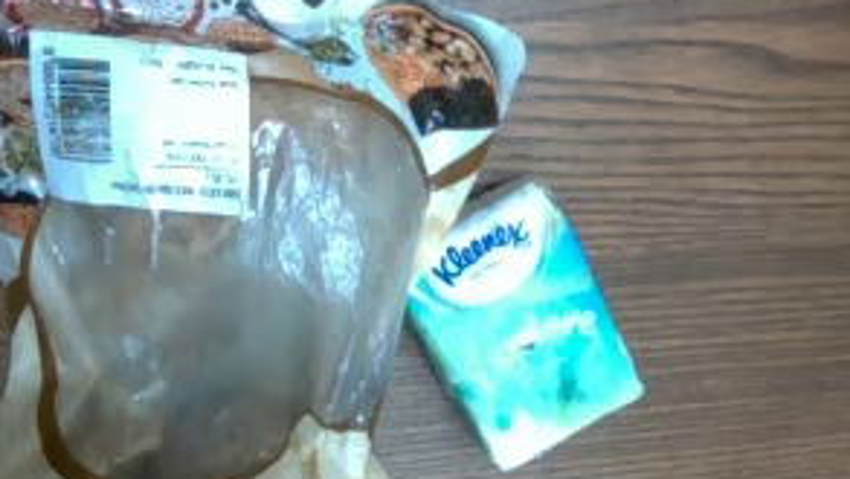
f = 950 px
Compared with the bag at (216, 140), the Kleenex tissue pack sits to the right in the photo.
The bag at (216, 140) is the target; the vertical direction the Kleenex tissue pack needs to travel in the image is up.
